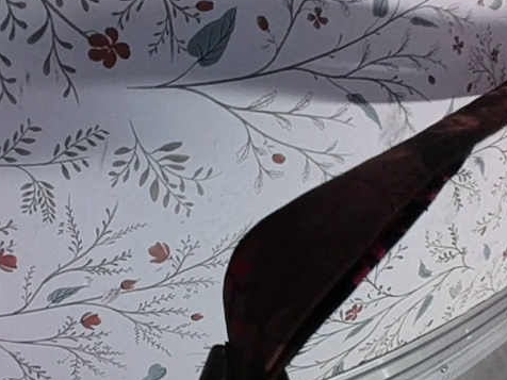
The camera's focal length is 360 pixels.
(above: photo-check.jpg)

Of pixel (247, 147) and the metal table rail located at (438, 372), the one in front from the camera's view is pixel (247, 147).
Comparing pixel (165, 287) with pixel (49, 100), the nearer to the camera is pixel (49, 100).
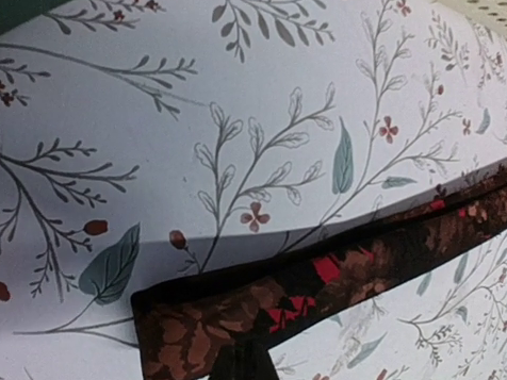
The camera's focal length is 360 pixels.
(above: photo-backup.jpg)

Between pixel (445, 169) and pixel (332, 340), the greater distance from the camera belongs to pixel (445, 169).
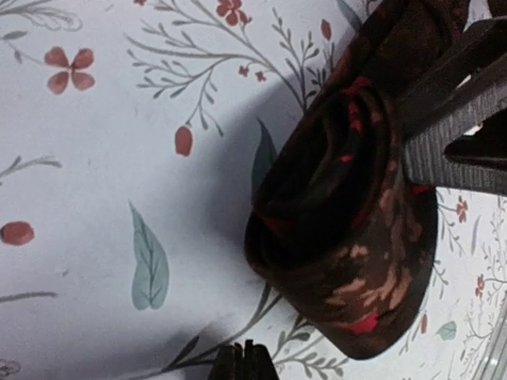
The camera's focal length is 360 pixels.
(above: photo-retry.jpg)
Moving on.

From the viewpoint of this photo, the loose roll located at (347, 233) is 3.0 inches away.
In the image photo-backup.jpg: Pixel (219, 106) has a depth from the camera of 5.3 inches.
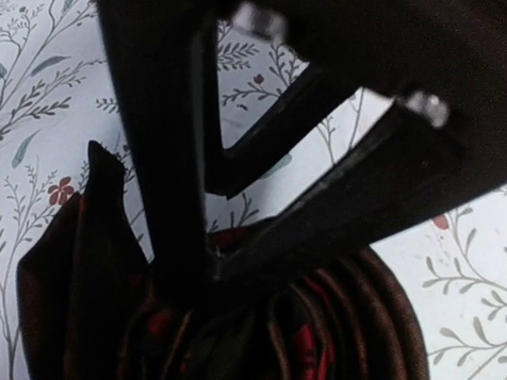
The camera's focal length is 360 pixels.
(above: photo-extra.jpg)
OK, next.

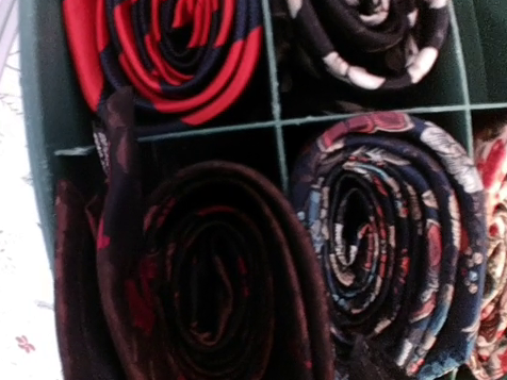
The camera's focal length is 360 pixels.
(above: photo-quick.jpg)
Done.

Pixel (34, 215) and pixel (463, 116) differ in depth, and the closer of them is pixel (463, 116).
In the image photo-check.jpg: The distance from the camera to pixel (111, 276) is 6.9 inches.
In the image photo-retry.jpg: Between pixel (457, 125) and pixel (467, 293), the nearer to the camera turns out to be pixel (457, 125).
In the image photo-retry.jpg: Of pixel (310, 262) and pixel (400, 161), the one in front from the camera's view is pixel (310, 262).
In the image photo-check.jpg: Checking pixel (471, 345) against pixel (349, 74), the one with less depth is pixel (349, 74).
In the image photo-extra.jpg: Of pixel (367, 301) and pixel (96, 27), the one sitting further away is pixel (96, 27).
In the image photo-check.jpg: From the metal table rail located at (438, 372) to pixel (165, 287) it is 14.5 inches.
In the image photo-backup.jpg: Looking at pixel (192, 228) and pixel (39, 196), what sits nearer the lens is pixel (39, 196).
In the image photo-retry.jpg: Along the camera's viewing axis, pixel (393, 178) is 3.3 inches out.
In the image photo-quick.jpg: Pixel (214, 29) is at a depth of 4.4 inches.
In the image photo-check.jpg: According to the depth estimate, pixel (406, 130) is 8.9 inches from the camera.
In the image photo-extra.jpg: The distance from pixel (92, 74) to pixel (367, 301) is 7.1 inches.
